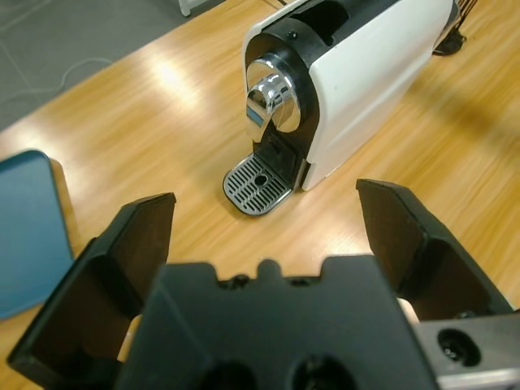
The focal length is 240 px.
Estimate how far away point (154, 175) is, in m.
0.372
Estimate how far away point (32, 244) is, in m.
0.330
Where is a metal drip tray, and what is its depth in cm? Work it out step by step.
Pixel: (253, 187)
Edges: (235, 168), (273, 207)
Apparent size = sqrt((273 - 235)^2 + (207 - 168)^2) = 54 px
Actual size: about 8.0 cm
Depth = focal length * actual size / apparent size = 240 * 8.0 / 54 = 35.6 cm
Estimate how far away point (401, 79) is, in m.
0.257
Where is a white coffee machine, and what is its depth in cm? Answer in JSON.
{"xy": [331, 65], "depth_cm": 17.2}
